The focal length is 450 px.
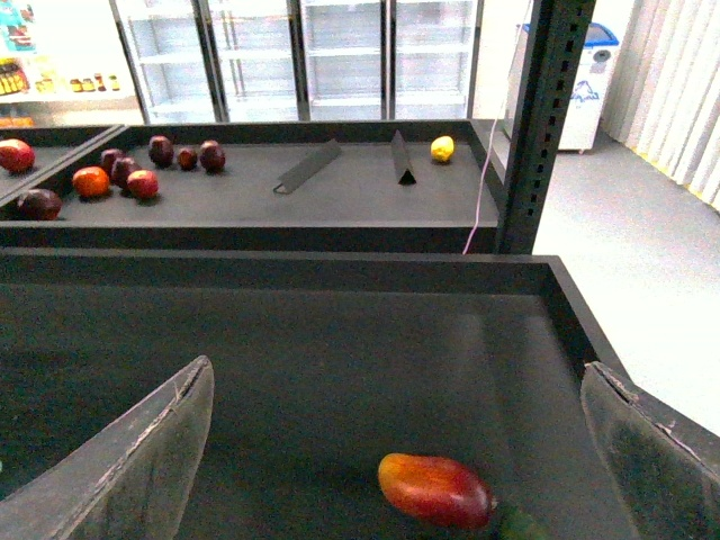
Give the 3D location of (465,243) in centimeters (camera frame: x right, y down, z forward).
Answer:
(20.4, -6.2, 87.3)

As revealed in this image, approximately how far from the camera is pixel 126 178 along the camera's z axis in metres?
1.209

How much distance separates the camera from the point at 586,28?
1.966 feet

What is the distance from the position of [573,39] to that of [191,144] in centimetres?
129.1

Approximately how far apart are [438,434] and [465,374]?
0.124 m

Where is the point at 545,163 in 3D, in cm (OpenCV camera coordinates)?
(29.5, -17.9, 71.4)

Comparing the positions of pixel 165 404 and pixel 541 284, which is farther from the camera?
pixel 541 284

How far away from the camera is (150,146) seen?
4.439 feet

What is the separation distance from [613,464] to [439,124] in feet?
4.980

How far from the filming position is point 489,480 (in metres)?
0.500

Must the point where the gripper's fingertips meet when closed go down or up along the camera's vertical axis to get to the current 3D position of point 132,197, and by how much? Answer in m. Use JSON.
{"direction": "up", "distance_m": 0.229}

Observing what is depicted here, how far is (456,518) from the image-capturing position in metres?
0.448

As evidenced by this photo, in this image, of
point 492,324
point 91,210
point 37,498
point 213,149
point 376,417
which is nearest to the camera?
point 37,498

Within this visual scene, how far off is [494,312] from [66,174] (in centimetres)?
116.8

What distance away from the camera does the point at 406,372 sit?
65.6 cm

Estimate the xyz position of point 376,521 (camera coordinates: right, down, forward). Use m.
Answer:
(0.017, 0.258, 0.467)

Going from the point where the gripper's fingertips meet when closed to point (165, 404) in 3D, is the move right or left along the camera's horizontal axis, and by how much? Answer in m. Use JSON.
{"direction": "left", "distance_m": 0.043}

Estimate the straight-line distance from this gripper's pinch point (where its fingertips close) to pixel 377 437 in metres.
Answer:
0.490

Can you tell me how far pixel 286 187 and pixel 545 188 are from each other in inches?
26.62

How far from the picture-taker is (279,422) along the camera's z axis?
582mm

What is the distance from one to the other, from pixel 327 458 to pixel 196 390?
19.10 inches

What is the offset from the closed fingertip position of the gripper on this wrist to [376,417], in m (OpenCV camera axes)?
(0.013, 0.164, 0.484)

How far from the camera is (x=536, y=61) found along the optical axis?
64.9cm

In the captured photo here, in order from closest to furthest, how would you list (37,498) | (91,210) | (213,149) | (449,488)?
(37,498) < (449,488) < (91,210) < (213,149)

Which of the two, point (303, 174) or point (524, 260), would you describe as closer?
point (524, 260)

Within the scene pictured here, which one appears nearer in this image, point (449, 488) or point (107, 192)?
point (449, 488)

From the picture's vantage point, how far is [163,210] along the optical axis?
110.2cm
